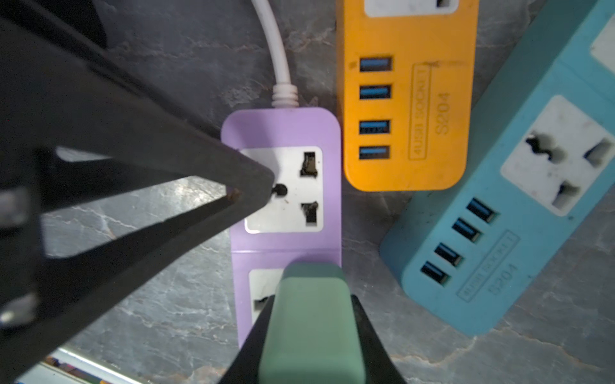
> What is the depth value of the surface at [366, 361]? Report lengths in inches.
Approx. 2.4 inches
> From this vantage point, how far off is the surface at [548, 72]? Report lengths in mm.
Approx. 80 millimetres
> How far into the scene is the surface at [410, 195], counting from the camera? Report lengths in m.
Approx. 0.119 metres
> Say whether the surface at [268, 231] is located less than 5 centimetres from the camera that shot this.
No
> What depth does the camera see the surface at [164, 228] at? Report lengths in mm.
Approx. 67 millimetres
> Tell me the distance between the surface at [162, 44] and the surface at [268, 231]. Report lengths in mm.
Approx. 107 millimetres
